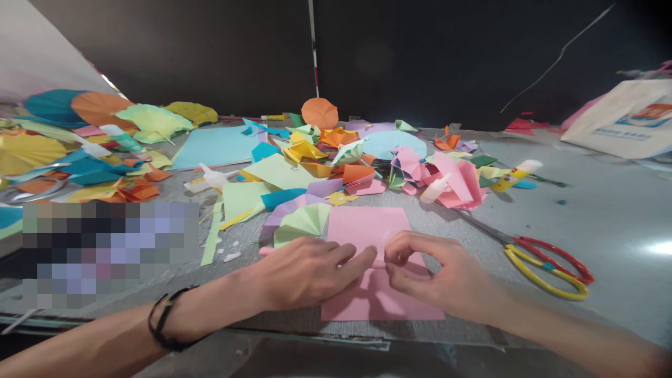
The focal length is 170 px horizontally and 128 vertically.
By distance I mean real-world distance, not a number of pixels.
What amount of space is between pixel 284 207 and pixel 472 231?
354 millimetres

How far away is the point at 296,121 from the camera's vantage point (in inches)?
23.29

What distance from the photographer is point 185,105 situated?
625mm

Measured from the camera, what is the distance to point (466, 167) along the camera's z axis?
0.368 m

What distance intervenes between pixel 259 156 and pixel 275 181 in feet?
0.359

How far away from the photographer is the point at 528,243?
0.295m

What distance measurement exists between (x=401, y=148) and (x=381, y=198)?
185 millimetres

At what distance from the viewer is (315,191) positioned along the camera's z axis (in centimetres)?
33.2

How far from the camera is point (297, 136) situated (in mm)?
495

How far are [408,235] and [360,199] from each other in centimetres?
17.8

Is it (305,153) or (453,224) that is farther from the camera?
(305,153)

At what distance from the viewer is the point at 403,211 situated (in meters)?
0.343

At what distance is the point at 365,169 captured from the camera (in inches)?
14.95

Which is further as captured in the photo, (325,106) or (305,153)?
(325,106)

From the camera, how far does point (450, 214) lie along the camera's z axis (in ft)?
1.131

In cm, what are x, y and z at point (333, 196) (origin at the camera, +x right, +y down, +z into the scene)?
(-2.2, 2.8, 36.2)

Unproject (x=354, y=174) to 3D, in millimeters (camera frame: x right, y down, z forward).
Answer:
(23, -36, 377)

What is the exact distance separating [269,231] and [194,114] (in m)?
0.759

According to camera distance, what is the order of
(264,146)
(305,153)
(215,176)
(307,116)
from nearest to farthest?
(215,176)
(264,146)
(305,153)
(307,116)

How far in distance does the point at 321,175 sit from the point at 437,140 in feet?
1.606

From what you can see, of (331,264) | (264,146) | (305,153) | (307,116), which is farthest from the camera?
(307,116)

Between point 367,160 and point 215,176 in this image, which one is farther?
point 367,160

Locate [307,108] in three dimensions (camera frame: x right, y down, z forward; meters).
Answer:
(-0.129, -0.364, 0.592)
